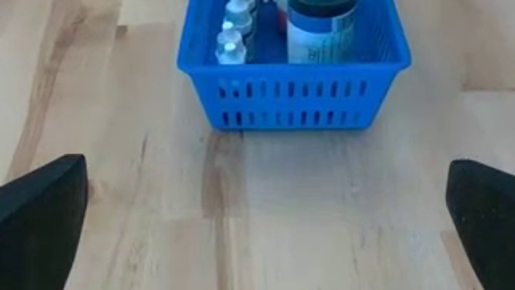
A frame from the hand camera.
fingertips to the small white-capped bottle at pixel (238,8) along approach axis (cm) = 22
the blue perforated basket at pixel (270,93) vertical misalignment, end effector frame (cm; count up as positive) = -4
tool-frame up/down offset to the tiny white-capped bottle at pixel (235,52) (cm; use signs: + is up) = -2
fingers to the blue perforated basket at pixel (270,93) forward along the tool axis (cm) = 15
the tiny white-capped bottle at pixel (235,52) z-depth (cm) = 28
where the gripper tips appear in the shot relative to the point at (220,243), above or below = above
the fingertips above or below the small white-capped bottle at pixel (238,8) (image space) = below
